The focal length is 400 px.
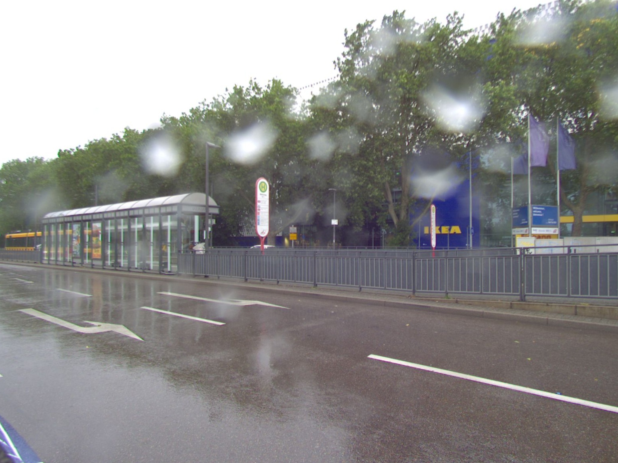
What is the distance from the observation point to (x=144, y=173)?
5384 centimetres

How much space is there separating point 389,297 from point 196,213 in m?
9.46

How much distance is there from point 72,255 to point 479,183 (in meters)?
33.7

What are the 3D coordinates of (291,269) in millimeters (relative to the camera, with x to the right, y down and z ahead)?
(-477, 1019, 10952)

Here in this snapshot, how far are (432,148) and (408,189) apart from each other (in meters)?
8.12

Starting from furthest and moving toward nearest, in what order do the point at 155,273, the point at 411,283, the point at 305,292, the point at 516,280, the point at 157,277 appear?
the point at 155,273, the point at 157,277, the point at 305,292, the point at 411,283, the point at 516,280

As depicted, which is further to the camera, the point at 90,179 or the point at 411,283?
the point at 90,179

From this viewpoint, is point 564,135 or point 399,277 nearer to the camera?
point 399,277

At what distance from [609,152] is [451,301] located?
3544 cm

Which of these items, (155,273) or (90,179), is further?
(90,179)

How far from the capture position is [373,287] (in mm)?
9158

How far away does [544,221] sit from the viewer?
29.3 m

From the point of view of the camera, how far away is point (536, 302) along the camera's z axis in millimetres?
6818

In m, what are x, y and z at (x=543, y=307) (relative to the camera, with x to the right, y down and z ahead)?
(4.00, 1.26, 6.71)

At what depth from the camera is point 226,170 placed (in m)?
43.2

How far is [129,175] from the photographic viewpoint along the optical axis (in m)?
54.4

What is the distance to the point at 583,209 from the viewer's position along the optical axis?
3225 centimetres

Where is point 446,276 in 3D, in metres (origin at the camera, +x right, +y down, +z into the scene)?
(2.78, 0.89, 8.01)

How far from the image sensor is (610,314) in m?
6.12

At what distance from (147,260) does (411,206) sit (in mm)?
23952

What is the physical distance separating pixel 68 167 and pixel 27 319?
211 ft

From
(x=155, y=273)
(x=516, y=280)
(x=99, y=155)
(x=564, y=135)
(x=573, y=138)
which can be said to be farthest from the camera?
(x=99, y=155)

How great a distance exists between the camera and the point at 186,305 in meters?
14.4
